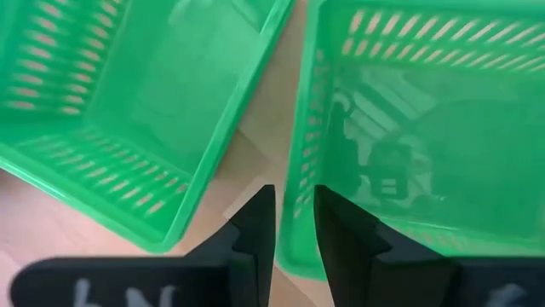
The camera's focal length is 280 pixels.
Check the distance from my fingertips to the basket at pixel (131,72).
The fingertips are 13.8 cm from the basket at pixel (131,72).
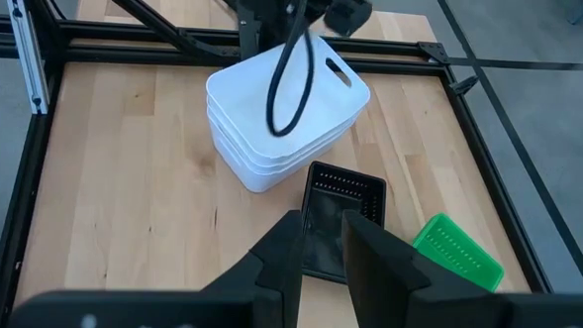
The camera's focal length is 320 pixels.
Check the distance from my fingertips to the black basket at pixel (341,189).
The fingertips are 38.7 cm from the black basket at pixel (341,189).
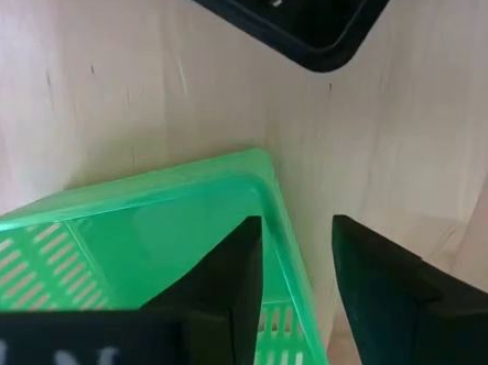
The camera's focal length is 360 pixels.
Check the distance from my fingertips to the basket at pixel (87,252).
The fingertips are 14.1 cm from the basket at pixel (87,252).
